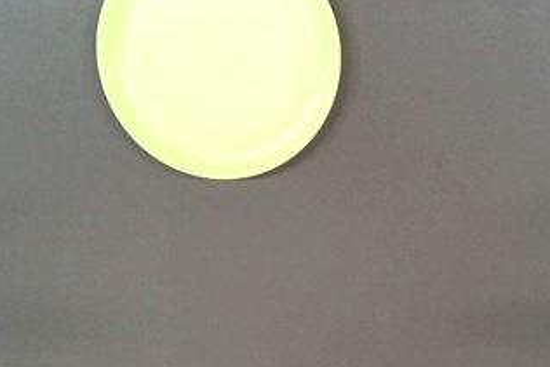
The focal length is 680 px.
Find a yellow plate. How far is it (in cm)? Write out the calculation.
Location: (220, 49)
Edge pixels: (96, 53), (342, 53)
Size in pixels = 342 − 96 = 246 px
Actual size ≈ 18.8 cm
Depth = focal length × actual size ÷ size in pixels = 680 × 18.8 ÷ 246 = 52.0 cm
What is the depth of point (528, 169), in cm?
54.8
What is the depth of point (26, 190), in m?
0.561
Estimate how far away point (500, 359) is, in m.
0.601
